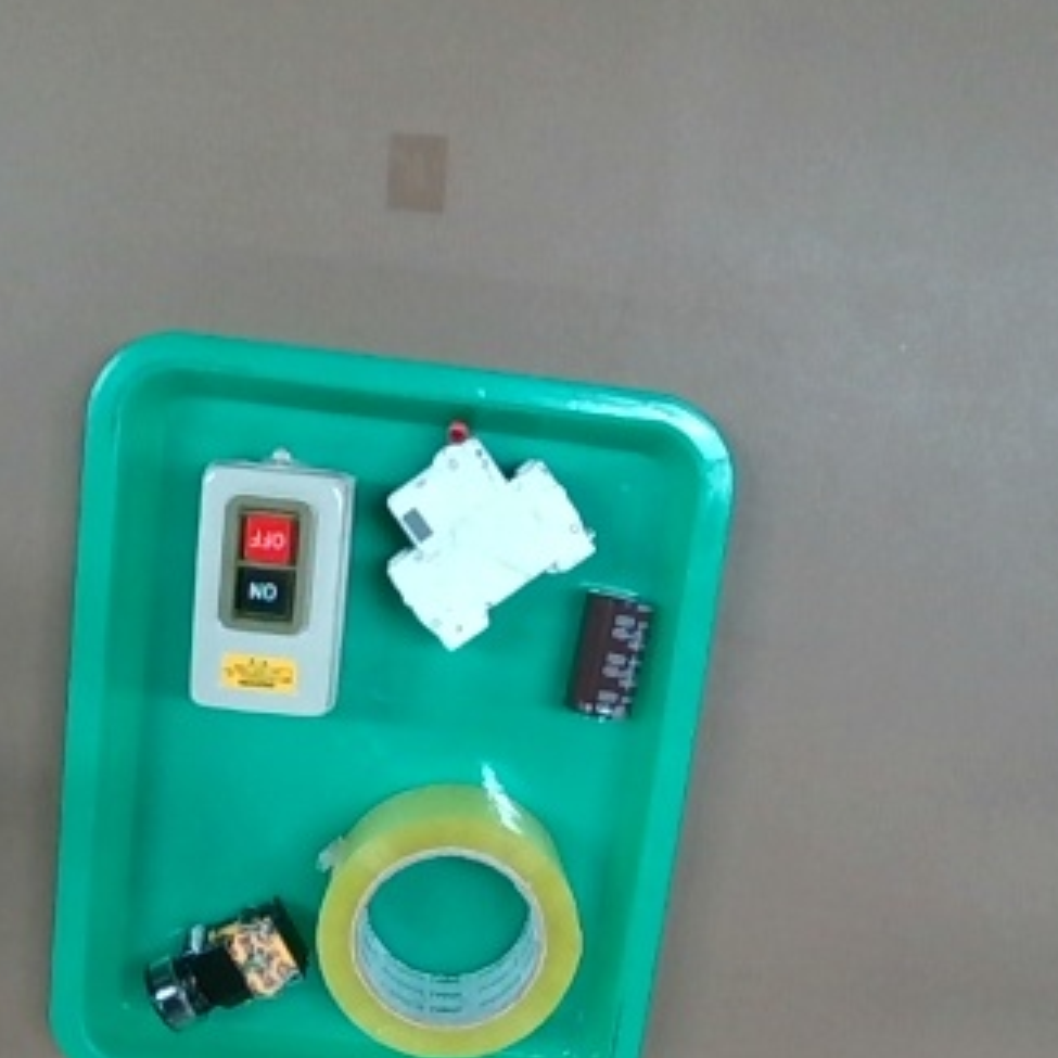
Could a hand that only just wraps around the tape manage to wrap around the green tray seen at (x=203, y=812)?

no

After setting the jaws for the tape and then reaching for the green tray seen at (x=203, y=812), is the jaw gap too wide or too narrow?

too narrow

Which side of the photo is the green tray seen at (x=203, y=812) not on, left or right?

right

